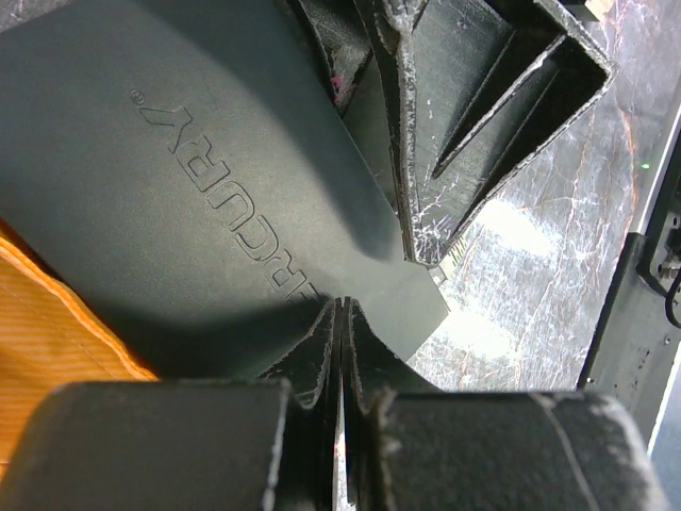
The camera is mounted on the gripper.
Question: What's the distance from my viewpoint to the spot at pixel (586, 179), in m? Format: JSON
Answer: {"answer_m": 0.273}

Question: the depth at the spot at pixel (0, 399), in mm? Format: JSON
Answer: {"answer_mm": 111}

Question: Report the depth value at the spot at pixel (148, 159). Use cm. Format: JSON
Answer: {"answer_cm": 12.0}

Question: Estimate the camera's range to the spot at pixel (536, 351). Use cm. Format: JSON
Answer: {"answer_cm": 26.0}

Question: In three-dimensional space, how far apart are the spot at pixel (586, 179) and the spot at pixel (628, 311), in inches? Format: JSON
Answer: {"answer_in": 4.5}

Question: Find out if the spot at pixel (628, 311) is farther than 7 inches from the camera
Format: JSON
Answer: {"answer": true}

